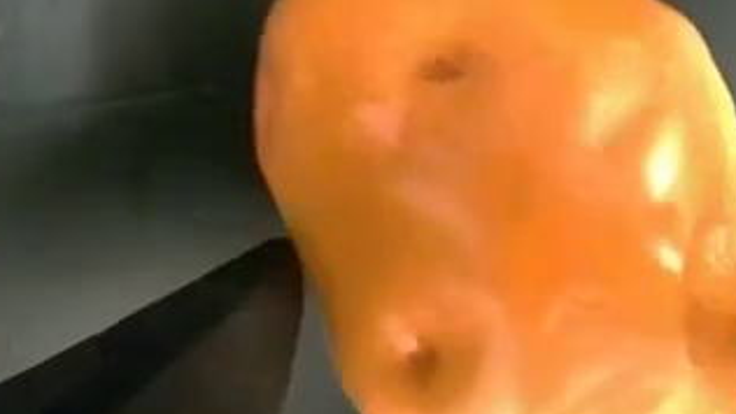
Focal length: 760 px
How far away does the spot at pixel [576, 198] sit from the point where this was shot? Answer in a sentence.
That's 0.085m.

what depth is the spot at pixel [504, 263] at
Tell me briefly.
Close to 0.086m.

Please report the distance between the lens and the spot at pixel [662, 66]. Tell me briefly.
0.087m from the camera.

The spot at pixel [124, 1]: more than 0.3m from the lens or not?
no

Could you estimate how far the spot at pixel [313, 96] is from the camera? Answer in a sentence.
It's about 0.091m away.

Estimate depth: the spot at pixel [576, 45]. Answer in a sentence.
It's 0.085m away.

